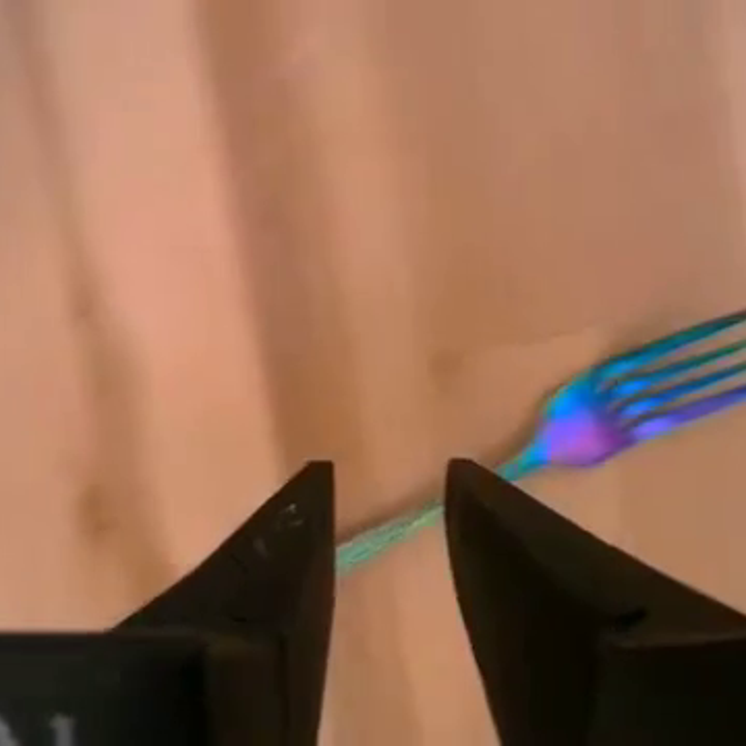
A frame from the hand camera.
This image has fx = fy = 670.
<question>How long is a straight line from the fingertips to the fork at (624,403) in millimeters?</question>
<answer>108 millimeters.</answer>
